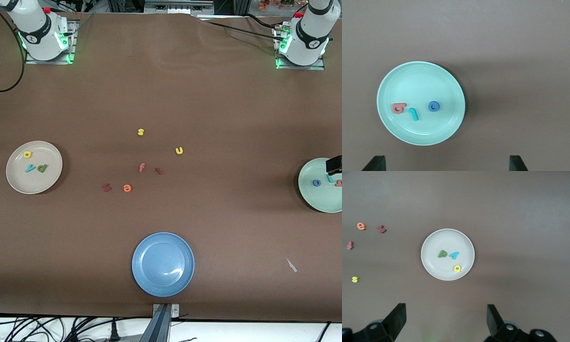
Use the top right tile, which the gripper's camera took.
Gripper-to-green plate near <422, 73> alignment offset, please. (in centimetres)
Left by 7.9 centimetres, up by 5.1 centimetres
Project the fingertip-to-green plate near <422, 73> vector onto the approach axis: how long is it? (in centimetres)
31.5 centimetres
